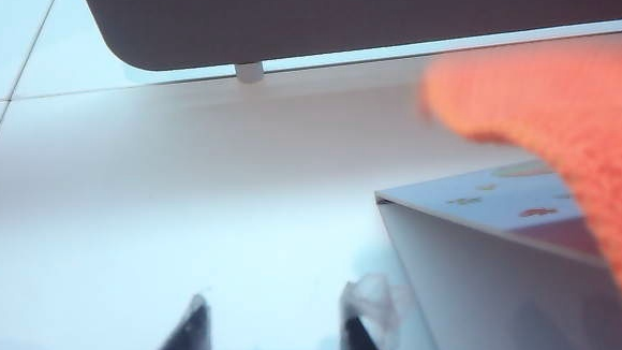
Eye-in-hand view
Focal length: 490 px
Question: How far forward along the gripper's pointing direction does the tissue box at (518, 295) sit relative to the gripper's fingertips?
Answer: 12.2 cm

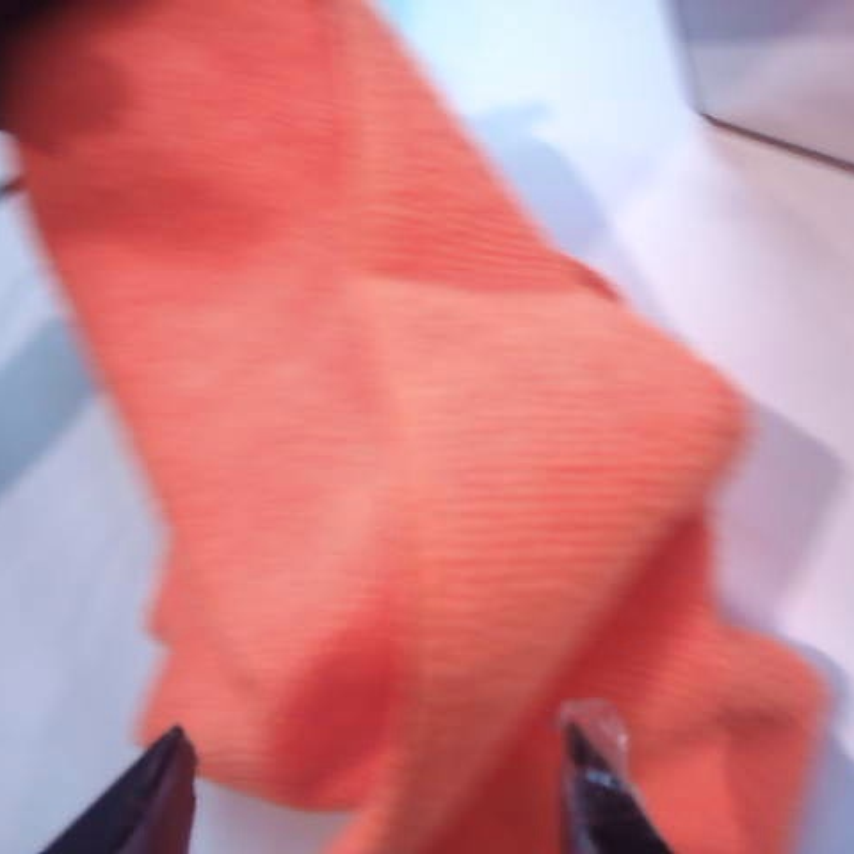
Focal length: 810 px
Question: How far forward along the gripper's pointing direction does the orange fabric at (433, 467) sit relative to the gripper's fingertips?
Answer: 3.7 cm

